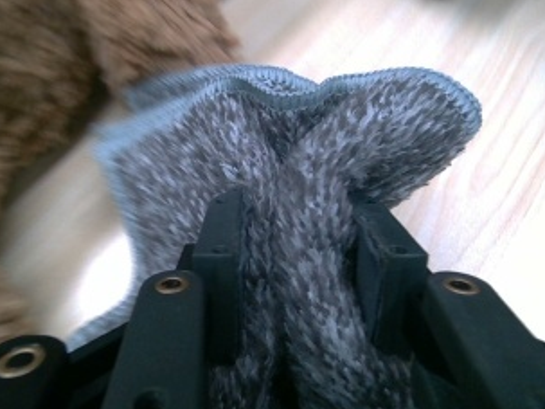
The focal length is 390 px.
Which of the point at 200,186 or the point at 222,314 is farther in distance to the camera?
the point at 200,186

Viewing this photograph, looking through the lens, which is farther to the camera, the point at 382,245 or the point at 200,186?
the point at 200,186

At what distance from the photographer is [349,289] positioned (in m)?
0.087

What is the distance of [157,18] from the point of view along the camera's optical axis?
137 mm

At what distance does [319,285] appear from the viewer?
0.281ft

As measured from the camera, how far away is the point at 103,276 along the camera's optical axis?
14.9cm

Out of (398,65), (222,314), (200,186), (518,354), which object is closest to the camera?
(518,354)

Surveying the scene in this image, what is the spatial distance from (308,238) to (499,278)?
95 mm

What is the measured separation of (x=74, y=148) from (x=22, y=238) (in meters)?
0.048

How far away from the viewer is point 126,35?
13.4 centimetres

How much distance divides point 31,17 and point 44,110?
36 mm

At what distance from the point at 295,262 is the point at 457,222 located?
9.7cm

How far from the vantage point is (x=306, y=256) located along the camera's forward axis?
8.8 centimetres

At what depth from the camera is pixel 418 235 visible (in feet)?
0.507

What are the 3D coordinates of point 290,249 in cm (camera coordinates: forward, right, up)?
(9.0, 0.4, -1.0)

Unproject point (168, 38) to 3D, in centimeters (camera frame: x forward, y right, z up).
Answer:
(13.5, -3.7, 5.8)

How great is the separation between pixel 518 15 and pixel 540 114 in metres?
0.073

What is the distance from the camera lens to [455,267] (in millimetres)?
147

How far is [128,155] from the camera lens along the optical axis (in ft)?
0.414

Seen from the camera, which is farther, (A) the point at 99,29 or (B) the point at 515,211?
(B) the point at 515,211

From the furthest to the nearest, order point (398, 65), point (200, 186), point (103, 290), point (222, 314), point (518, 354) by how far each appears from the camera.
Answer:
point (398, 65) → point (103, 290) → point (200, 186) → point (222, 314) → point (518, 354)

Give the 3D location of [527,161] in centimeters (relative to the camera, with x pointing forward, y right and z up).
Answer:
(17.0, 10.9, 1.8)

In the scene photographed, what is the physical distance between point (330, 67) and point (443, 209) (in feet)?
0.306
